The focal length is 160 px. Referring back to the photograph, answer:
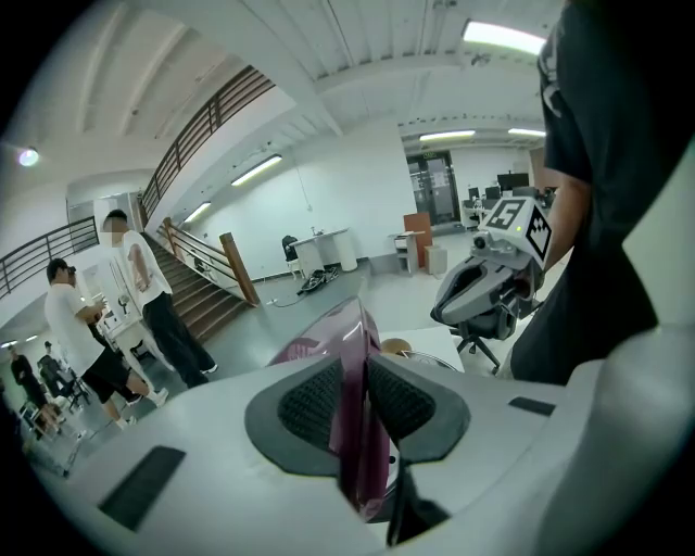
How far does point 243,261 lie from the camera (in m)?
3.774

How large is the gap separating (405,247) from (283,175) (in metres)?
2.703

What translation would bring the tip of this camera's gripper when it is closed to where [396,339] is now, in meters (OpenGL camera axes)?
(0.140, -0.158, -0.396)

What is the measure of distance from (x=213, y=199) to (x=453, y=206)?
22.497ft

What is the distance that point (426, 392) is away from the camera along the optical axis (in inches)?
2.46

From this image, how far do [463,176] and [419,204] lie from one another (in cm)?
156.3

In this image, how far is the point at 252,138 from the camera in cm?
163.9

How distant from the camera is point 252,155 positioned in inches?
89.64

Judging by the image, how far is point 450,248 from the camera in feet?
10.844

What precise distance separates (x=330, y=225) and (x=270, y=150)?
184.5 cm

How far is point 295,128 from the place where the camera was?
2.022 m

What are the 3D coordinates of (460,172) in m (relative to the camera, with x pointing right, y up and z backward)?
(3.141, 2.971, -3.721)

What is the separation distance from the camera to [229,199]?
318.4 centimetres

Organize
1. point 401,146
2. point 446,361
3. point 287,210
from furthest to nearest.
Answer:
point 287,210
point 401,146
point 446,361

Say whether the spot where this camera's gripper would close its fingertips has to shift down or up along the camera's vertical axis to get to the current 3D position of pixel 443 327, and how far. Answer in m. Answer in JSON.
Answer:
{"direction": "down", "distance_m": 0.145}

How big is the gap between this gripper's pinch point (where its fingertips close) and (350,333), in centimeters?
1.8

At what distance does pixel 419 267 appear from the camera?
9.267ft

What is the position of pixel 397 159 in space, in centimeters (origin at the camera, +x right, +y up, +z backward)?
(79.4, 199.6, -240.6)

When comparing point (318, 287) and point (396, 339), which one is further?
point (318, 287)

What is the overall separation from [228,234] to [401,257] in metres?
2.849

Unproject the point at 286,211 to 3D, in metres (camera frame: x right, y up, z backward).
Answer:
(-1.343, 1.314, -3.095)

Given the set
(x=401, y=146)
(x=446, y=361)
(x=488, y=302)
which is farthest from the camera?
(x=401, y=146)

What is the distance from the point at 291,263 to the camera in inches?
122.30

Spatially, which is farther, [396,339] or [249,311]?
[249,311]

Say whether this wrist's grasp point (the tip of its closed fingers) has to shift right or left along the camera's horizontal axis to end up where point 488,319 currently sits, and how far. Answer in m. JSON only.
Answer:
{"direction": "right", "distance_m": 0.835}

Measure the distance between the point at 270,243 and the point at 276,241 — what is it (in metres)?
0.165

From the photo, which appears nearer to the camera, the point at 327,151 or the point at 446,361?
the point at 446,361
